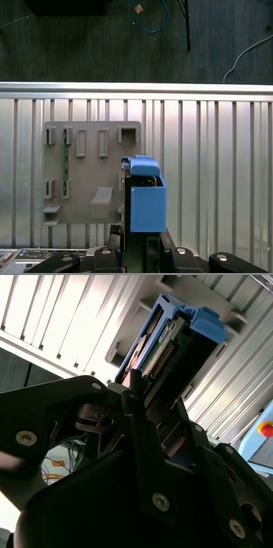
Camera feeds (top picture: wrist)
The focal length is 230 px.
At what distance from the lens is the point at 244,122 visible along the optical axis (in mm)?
503

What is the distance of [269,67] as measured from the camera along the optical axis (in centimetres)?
137.8

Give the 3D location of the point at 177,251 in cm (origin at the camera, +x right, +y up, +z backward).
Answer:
(2.0, -5.7, -11.1)

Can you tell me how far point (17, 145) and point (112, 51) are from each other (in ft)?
3.264

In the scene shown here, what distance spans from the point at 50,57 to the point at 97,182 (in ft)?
3.537

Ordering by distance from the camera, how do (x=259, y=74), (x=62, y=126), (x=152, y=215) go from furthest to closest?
(x=259, y=74) → (x=62, y=126) → (x=152, y=215)

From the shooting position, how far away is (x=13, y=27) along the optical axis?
4.216ft

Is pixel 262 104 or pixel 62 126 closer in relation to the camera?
pixel 62 126

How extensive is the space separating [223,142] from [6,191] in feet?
1.577

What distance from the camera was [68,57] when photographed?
1298 millimetres

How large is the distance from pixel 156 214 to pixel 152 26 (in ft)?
4.579

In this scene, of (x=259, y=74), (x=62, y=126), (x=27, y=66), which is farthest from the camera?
(x=259, y=74)

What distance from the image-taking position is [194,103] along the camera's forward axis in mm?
497

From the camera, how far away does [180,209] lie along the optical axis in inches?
19.27

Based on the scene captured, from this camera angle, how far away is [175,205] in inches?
19.26

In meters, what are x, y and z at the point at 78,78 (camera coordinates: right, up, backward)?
(-0.336, 0.336, -1.296)

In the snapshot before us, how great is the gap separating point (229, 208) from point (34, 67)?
49.42 inches

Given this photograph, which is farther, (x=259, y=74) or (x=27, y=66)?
(x=259, y=74)

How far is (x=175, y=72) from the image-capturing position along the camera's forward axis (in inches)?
52.44

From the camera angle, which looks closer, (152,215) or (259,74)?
(152,215)

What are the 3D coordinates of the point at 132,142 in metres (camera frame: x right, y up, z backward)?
(-0.009, -0.011, -0.479)

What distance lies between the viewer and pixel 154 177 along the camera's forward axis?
0.429 feet

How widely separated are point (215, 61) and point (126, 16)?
59.2 centimetres
